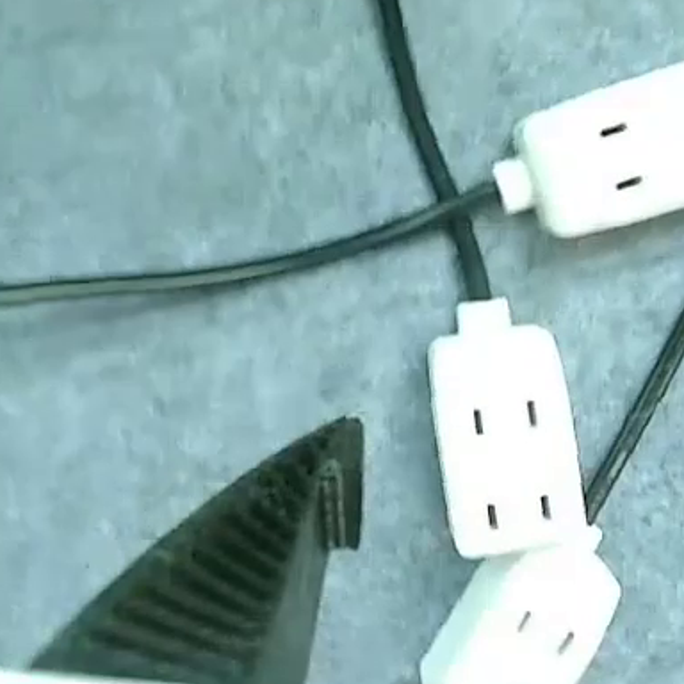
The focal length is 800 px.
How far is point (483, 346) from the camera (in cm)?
18.8
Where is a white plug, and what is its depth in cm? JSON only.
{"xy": [670, 139], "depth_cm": 18.5}
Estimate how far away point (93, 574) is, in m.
0.204
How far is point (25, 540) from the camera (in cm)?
20.1
